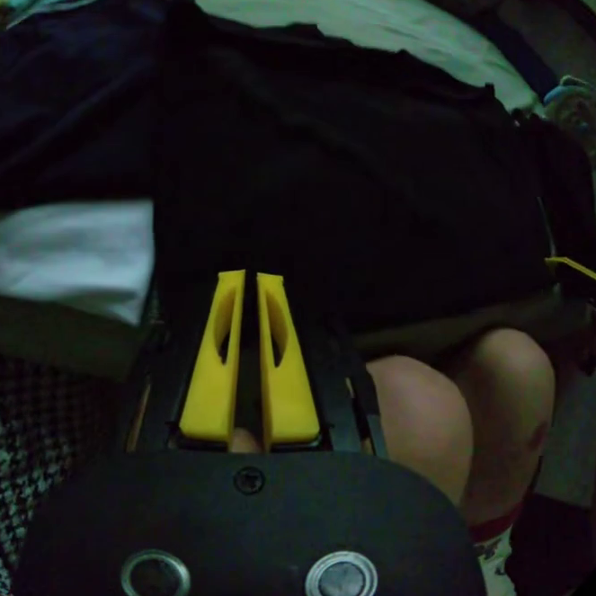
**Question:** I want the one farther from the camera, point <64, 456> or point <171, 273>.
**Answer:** point <64, 456>

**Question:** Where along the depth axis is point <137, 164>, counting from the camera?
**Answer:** around 20.9 centimeters

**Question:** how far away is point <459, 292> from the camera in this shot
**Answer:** around 34.2 centimeters

